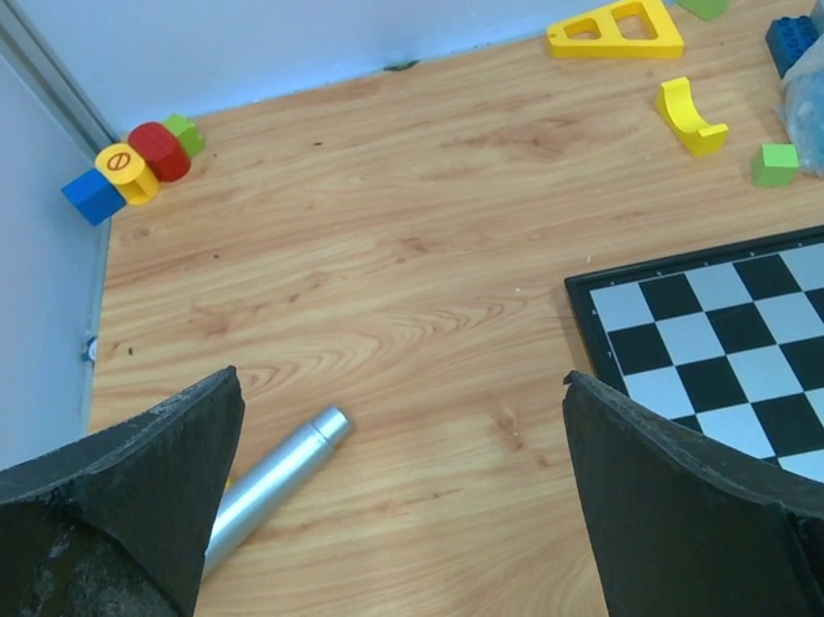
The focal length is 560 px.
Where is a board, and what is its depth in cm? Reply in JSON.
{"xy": [771, 338], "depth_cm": 38.2}
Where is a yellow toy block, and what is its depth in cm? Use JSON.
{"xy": [655, 51], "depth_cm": 55.6}
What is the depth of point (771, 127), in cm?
50.0
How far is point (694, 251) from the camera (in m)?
0.424
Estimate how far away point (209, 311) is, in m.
0.485
